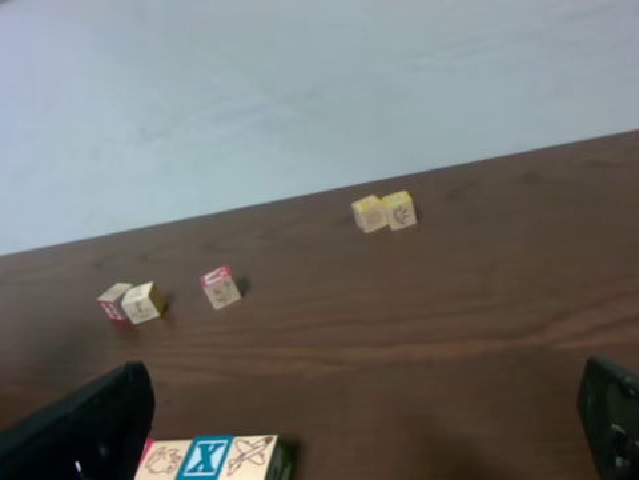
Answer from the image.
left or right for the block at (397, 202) Right.
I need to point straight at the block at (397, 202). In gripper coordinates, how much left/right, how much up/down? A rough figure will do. Right: 0.04 metres and down: 0.09 metres.
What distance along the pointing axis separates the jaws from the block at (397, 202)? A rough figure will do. About 0.38 metres.
